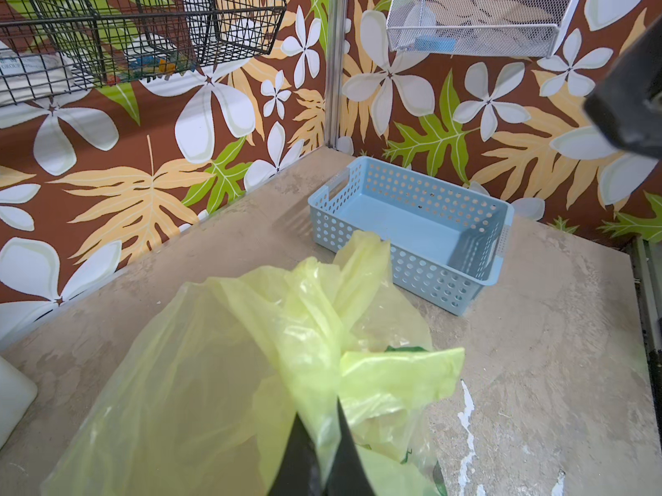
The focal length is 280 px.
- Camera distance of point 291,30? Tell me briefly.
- 23.2 inches from the camera.
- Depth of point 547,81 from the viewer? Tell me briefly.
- Around 20.9 inches.
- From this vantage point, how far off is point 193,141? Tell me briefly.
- The depth is 19.7 inches.
